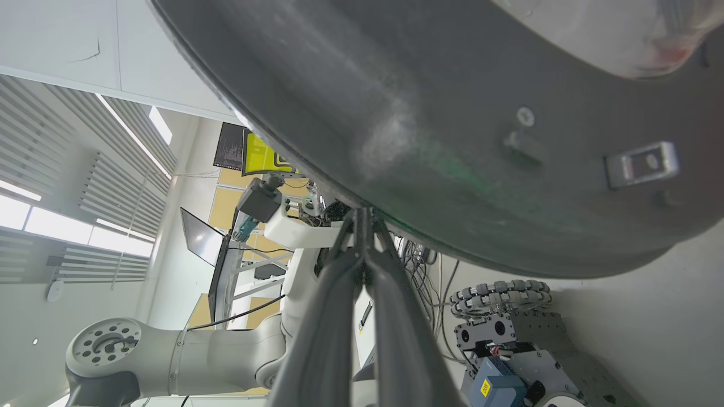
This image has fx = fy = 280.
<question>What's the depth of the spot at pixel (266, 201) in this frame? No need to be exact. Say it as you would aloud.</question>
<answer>Two hundred sixty-eight millimetres</answer>
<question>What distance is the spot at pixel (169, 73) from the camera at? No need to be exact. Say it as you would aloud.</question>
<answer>Nine hundred thirty-one millimetres</answer>
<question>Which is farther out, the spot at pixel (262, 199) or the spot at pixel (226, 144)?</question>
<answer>The spot at pixel (226, 144)</answer>
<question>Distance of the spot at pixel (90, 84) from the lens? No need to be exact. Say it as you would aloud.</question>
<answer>Nine hundred thirty-eight millimetres</answer>
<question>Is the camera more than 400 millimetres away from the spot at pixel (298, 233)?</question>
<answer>Nope</answer>
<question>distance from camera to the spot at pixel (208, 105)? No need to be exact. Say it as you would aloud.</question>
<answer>Nine hundred eighty-six millimetres</answer>
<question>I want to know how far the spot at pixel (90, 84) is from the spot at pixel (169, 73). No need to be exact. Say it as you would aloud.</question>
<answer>Two hundred ninety-eight millimetres</answer>
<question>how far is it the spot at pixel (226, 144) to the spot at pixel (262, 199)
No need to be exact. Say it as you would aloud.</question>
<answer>Two thousand three hundred eighty-nine millimetres</answer>
